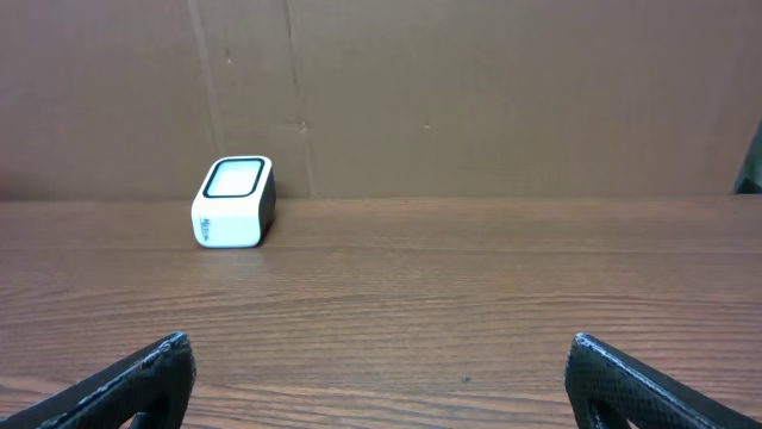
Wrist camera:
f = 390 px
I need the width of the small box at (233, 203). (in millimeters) approx. 109 millimeters
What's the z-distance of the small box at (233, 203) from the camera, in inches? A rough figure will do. approx. 20 inches
